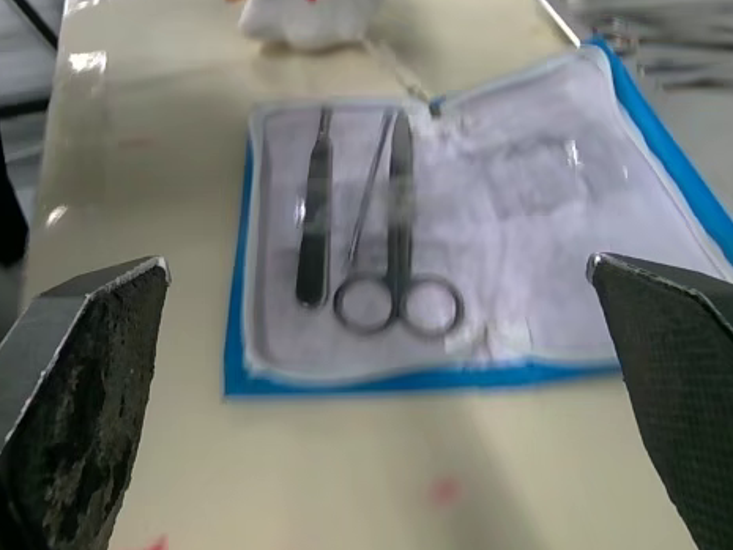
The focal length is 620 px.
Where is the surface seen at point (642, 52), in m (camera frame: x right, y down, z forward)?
(0.156, -0.126, 0.353)

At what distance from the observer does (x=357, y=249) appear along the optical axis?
238 mm

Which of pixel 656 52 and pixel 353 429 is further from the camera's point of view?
pixel 656 52

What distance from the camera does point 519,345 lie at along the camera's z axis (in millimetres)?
209

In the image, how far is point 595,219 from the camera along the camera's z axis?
0.777 ft

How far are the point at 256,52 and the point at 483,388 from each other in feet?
0.820

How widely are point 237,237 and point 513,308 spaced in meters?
0.110

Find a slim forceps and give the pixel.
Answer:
(317, 222)

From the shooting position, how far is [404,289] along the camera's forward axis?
0.226 meters

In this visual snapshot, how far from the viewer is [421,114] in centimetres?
29.8

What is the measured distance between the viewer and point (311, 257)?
9.23 inches

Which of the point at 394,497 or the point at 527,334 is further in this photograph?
the point at 527,334

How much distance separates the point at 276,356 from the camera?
20.5 cm

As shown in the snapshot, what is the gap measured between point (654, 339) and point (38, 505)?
77 millimetres

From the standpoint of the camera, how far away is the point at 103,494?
0.233ft

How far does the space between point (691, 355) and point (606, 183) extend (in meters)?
0.185

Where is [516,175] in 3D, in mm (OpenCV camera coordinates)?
(62, -41, 260)

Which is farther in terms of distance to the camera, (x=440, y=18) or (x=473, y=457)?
(x=440, y=18)
